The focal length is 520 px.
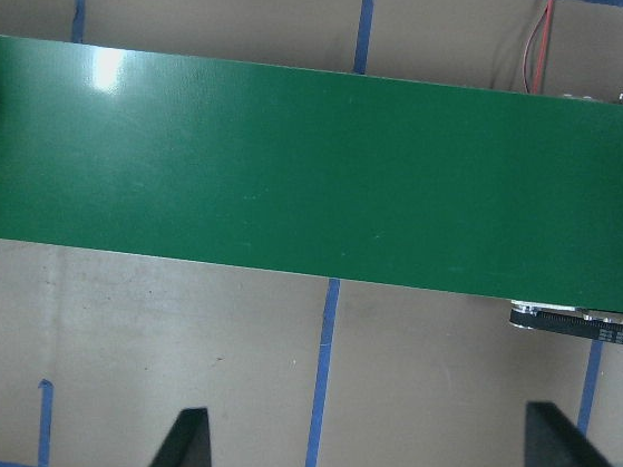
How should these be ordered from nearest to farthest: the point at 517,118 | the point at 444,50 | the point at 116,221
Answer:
1. the point at 517,118
2. the point at 116,221
3. the point at 444,50

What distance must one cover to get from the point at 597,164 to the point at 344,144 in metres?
0.182

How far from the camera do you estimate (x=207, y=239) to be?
0.386 m

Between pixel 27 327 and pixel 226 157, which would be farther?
pixel 27 327

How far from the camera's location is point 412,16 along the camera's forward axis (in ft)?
1.407

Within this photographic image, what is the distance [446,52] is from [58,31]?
329mm

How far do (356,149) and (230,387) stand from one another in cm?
24.7

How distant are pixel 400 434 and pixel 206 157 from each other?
0.298 m

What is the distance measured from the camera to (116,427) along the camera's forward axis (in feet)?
1.581

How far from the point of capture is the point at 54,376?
1.573 feet

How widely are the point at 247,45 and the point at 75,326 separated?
11.50 inches

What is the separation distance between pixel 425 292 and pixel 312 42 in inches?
9.26

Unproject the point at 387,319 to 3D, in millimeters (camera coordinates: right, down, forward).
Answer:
(67, 76, 458)

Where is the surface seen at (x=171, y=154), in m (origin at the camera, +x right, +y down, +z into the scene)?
(-0.103, -0.058, 0.382)

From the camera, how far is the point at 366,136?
0.371 metres

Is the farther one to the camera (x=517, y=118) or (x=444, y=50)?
(x=444, y=50)

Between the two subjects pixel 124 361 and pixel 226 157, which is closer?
pixel 226 157

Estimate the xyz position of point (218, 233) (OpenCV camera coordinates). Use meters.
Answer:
(-0.068, 0.000, 0.385)

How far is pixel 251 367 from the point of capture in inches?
18.48

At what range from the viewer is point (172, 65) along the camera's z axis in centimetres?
37.5

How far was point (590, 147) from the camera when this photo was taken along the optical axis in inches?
14.31

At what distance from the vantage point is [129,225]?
389 millimetres

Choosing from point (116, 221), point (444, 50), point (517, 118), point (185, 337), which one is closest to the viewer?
point (517, 118)
